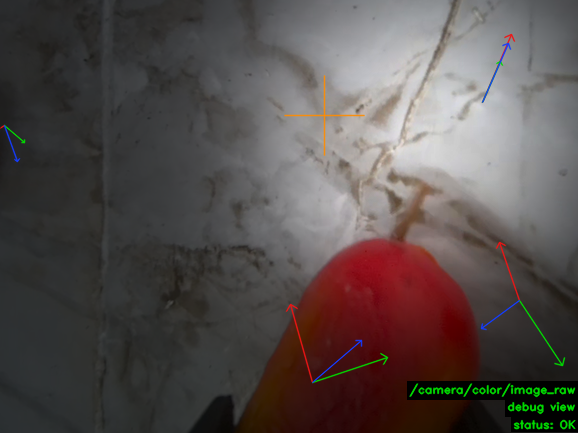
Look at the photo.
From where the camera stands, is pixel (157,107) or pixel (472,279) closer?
Pixel (472,279).
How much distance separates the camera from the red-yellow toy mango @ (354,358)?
About 3.0 inches.
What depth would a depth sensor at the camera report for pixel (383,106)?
About 4.7 inches.
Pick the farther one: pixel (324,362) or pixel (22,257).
Pixel (22,257).
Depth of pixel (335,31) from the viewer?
About 5.0 inches.
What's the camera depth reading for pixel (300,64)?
About 5.2 inches.
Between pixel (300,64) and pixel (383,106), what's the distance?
About 1.3 inches.
